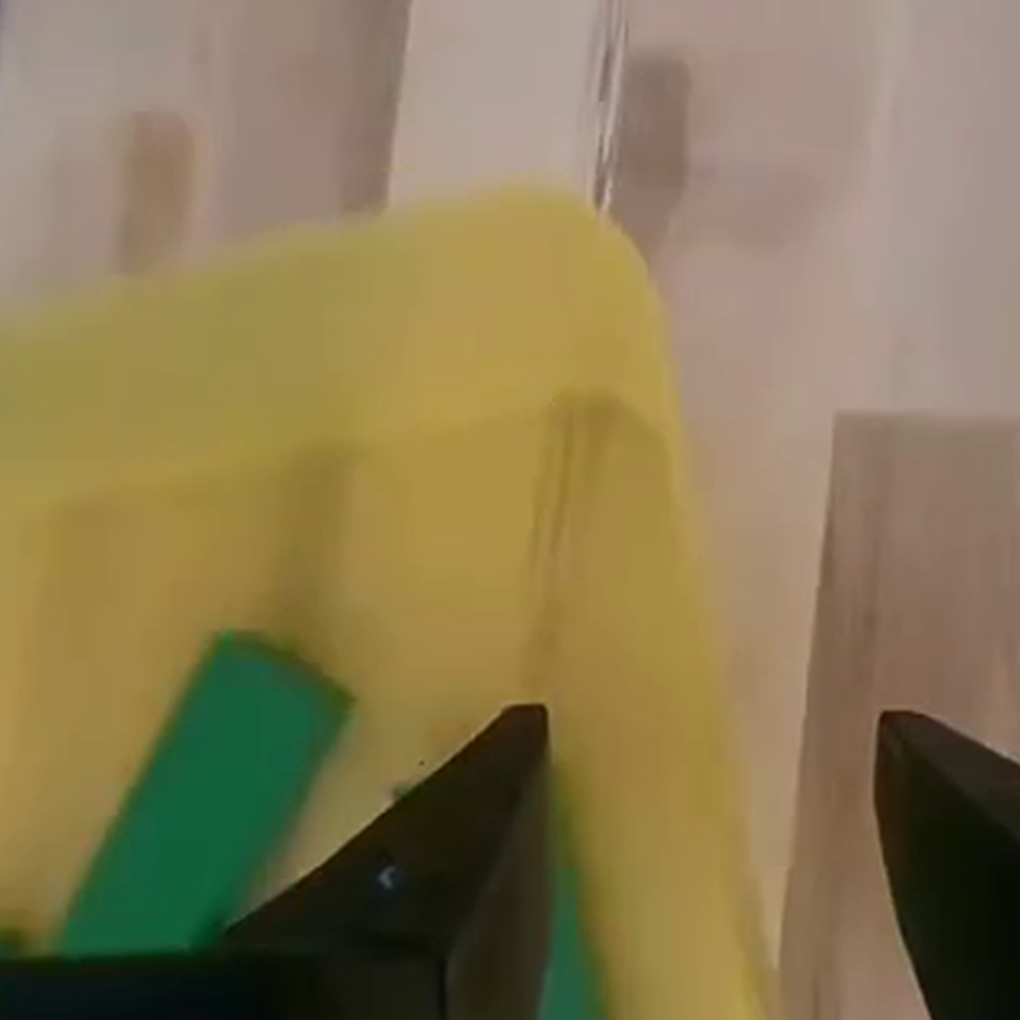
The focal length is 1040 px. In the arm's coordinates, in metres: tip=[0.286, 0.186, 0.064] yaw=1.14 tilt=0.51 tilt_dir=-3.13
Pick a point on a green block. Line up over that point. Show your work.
Green block: at (256, 728)
Spot straight below the gripper: (804, 724)
Offset right in the image: about -0.095 m
Offset up in the image: about -0.002 m
Image right, in the arm's axes = (cos(yaw), sin(yaw)) = (cos(1.14), sin(1.14)) = (0.418, 0.909)
Image up, in the arm's axes = (-sin(yaw), cos(yaw)) = (-0.909, 0.418)
Move = offset right * image right + offset up * image up = -0.095 * (0.418, 0.909) + (-0.002) * (-0.909, 0.418) = (-0.038, -0.087) m
Goal = tip + move = (0.286, 0.186) + (-0.038, -0.087) = (0.248, 0.099) m
Length of the move = sqrt((-0.038)^2 + (-0.087)^2) = 0.095 m
Lined up before the move (within 0.02 m)? 0.095 >= 0.02, so no
